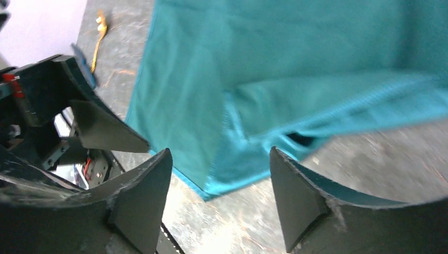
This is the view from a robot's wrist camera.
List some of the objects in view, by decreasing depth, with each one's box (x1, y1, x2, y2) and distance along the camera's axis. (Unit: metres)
- yellow spoon: [91, 10, 107, 73]; 0.477 m
- teal cloth: [127, 0, 448, 199]; 0.299 m

